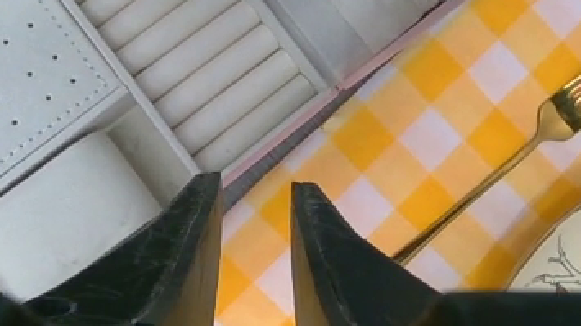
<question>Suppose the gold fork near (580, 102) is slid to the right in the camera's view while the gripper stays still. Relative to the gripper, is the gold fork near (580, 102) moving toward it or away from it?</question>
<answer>away from it</answer>
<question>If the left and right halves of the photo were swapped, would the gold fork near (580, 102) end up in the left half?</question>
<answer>yes</answer>
